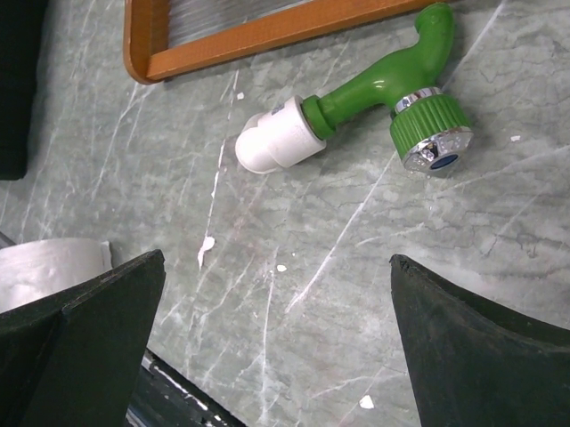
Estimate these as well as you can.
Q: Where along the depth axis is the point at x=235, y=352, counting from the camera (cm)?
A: 31.7 cm
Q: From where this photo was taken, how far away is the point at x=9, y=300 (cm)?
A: 35.1 cm
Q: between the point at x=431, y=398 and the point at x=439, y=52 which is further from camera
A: the point at x=439, y=52
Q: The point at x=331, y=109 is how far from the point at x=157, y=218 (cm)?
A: 22.5 cm
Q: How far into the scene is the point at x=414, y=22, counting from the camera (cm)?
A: 23.1 cm
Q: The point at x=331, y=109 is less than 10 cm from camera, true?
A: no
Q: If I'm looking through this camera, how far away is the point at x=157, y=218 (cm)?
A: 37.9 cm
